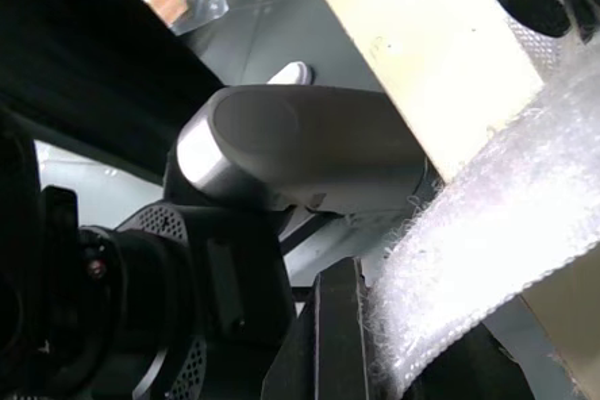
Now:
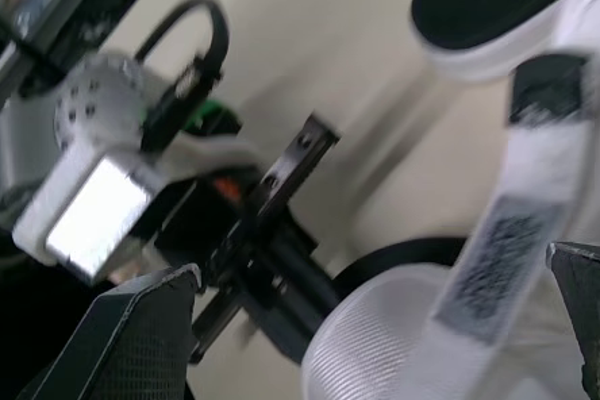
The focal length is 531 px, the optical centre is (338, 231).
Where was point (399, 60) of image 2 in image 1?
out of view
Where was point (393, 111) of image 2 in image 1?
out of view
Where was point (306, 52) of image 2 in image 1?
out of view
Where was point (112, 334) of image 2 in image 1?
on the gripper
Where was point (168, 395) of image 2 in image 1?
on the gripper
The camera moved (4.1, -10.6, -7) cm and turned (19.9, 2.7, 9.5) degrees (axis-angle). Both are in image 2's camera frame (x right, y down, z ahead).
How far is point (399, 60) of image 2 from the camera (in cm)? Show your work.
Match in image 1: out of view, so can't triangulate
Estimated depth ≈ 28.7 cm
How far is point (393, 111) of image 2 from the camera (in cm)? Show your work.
Match in image 1: out of view, so can't triangulate
Estimated depth ≈ 27.1 cm
